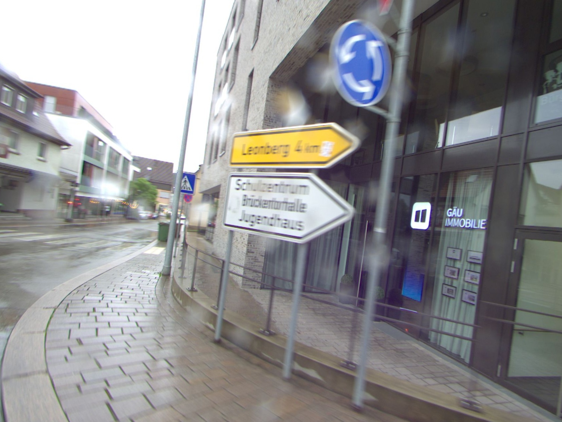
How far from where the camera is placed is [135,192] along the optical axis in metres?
56.9

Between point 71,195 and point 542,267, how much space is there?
120 feet

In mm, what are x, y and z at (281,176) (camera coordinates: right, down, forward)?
(-1, -345, 3581)

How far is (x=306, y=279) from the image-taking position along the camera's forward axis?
10.8 meters

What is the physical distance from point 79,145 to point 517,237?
35.5 metres

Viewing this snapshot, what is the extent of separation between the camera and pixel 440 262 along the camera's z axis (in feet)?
24.8

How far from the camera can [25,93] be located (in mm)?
22306

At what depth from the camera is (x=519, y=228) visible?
5.67 metres

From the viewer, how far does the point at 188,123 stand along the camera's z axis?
8.33 metres

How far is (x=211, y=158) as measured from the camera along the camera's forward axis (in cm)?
2487

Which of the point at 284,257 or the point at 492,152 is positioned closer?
the point at 492,152

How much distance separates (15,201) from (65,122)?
12503 millimetres

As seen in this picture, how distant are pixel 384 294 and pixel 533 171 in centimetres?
403

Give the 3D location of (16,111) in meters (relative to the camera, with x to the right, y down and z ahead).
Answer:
(-16.47, -5.96, 21.64)

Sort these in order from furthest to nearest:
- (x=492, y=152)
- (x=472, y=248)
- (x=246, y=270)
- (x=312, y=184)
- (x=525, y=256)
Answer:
(x=246, y=270)
(x=472, y=248)
(x=492, y=152)
(x=525, y=256)
(x=312, y=184)

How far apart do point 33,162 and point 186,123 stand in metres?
20.9

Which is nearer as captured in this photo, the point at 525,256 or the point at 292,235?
the point at 292,235

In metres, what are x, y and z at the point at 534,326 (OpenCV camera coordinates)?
(4.36, 1.91, 5.93)

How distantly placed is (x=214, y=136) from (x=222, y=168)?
26.3 feet

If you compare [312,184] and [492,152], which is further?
[492,152]

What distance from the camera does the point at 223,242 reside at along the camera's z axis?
1437 centimetres

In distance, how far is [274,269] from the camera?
10649 mm

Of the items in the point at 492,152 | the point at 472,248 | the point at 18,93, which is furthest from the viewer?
the point at 18,93
